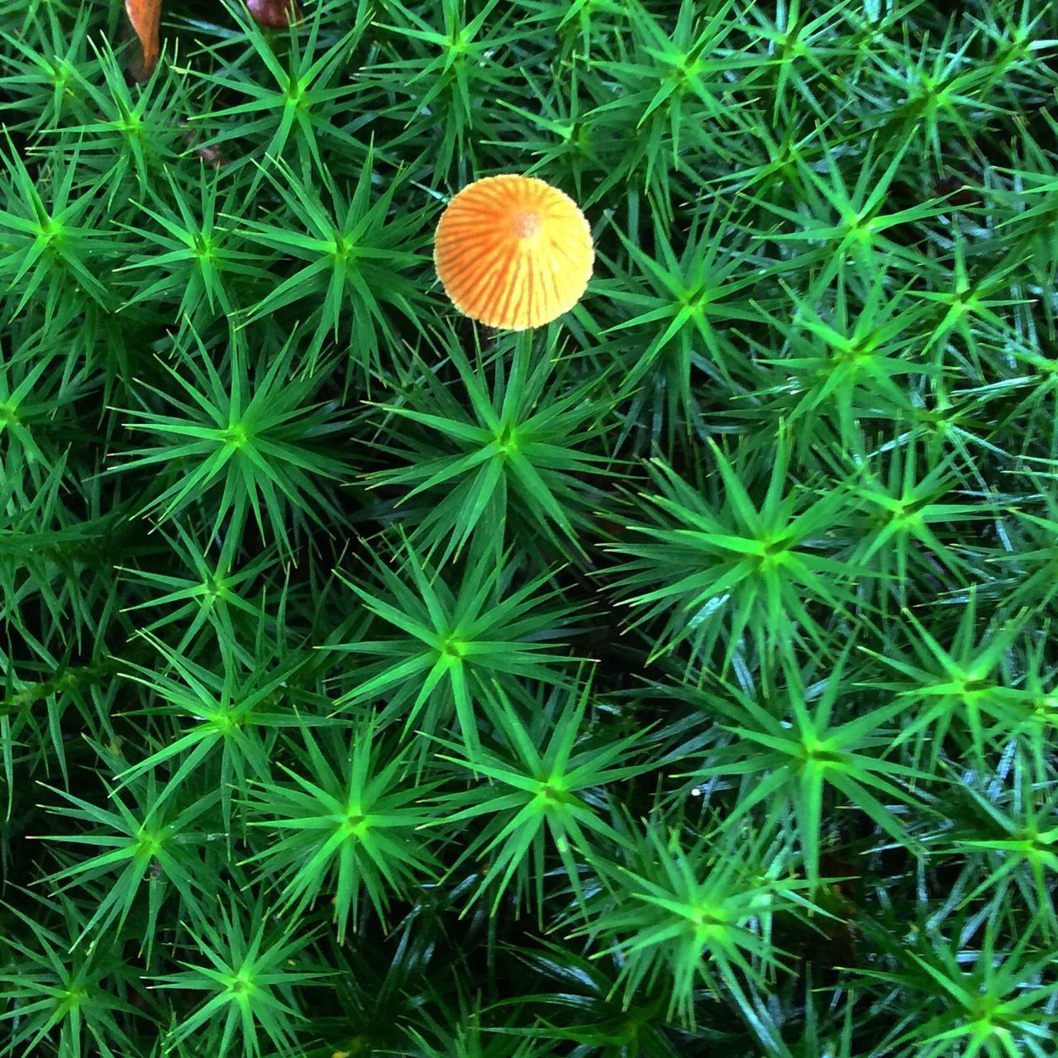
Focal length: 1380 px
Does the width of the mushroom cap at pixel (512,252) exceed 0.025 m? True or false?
False

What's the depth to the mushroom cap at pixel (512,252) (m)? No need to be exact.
0.09 m

